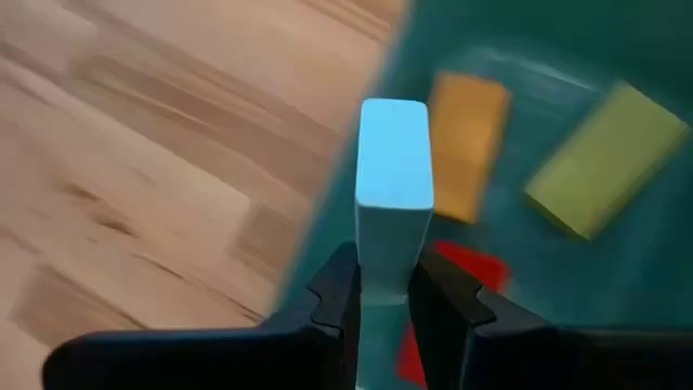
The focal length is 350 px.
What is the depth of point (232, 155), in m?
0.188
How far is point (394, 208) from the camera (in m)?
0.065
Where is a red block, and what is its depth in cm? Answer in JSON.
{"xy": [483, 267], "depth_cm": 15.0}
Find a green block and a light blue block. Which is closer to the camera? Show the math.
Green block: at (606, 163), depth ≈ 14.1 cm
Light blue block: at (392, 163), depth ≈ 7.0 cm
Depths: 7.0 < 14.1
Closer to the camera: light blue block
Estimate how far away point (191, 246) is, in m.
0.189
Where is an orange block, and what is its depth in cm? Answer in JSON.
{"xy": [467, 141], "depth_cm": 14.8}
